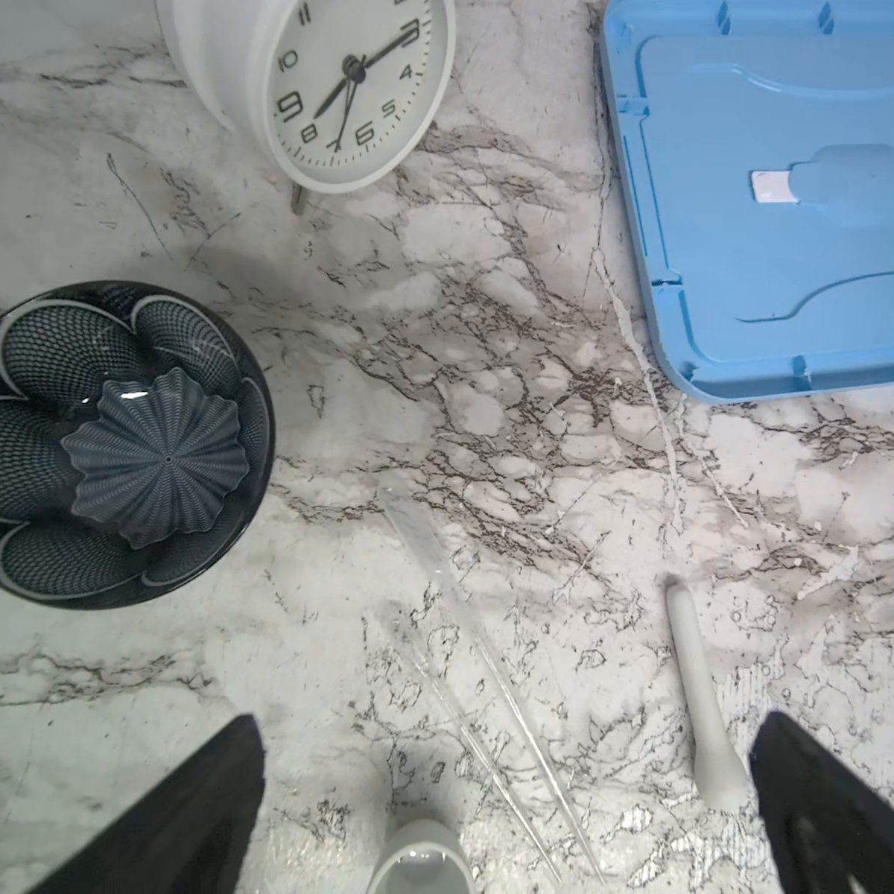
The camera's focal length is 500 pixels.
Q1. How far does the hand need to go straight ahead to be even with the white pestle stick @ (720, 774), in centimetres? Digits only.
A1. 8.8

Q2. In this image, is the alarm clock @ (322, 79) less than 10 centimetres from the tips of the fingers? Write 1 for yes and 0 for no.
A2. 0

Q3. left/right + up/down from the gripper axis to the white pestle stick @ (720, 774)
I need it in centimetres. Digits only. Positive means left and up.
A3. -10.5, -14.5

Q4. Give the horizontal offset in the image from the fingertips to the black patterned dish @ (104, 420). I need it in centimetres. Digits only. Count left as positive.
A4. +17.3

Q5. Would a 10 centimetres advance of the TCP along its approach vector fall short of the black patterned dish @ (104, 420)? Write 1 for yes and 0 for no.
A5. 1

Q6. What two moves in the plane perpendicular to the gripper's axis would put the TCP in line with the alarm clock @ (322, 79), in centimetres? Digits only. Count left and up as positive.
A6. +7.3, +12.7

